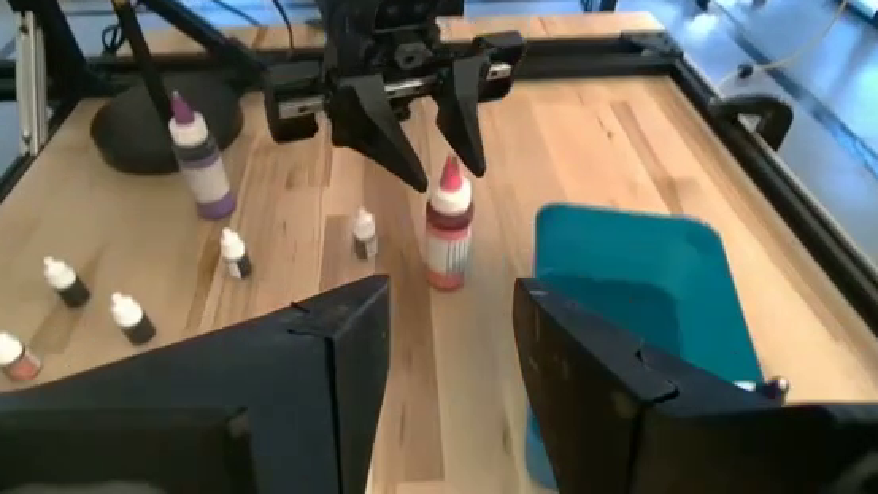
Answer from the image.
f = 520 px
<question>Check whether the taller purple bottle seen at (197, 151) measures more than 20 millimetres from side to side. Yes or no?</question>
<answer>Yes</answer>
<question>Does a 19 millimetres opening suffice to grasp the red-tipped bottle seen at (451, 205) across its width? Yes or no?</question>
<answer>No</answer>
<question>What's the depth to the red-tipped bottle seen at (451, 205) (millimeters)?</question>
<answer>349 millimetres</answer>
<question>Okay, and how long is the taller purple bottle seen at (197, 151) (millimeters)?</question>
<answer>115 millimetres</answer>
